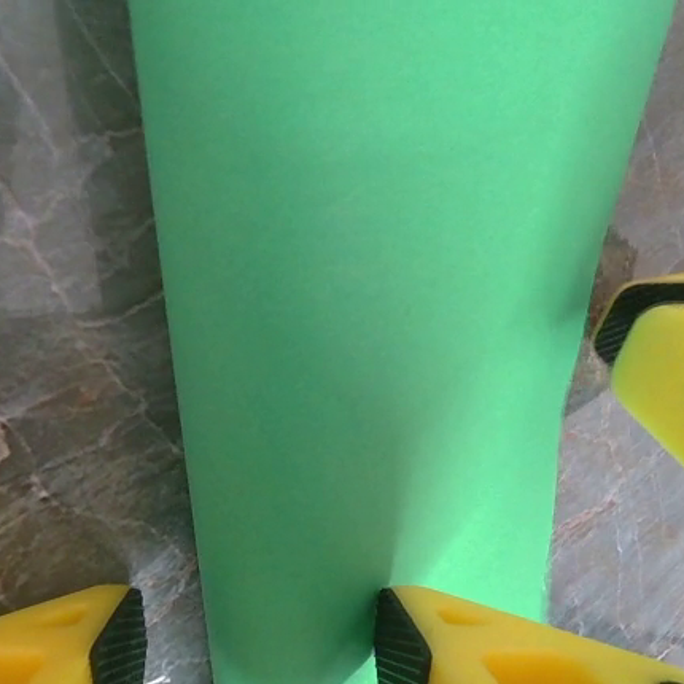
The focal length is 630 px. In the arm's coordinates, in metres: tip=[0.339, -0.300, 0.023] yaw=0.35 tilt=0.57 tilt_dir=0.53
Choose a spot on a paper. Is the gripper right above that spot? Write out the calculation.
Paper: at (387, 287)
Spot straight below the gripper: (259, 614)
Offset right in the picture ≈ 0.014 m
Offset up in the picture ≈ 0.049 m
Picture right, in the arm's axes = (cos(yaw), sin(yaw)) = (cos(0.35), sin(0.35)) = (0.939, 0.343)
Picture up, in the arm's axes = (-sin(yaw), cos(yaw)) = (-0.343, 0.939)
Move = offset right * picture right + offset up * picture up = 0.014 * (0.939, 0.343) + 0.049 * (-0.343, 0.939) = (-0.004, 0.051) m
Goal = tip + move = (0.339, -0.300) + (-0.004, 0.051) = (0.335, -0.249) m
Distance to move = sqrt((-0.004)^2 + 0.051^2) = 0.051 m
Lined up (within 0.02 m)? 0.051 >= 0.02, so no
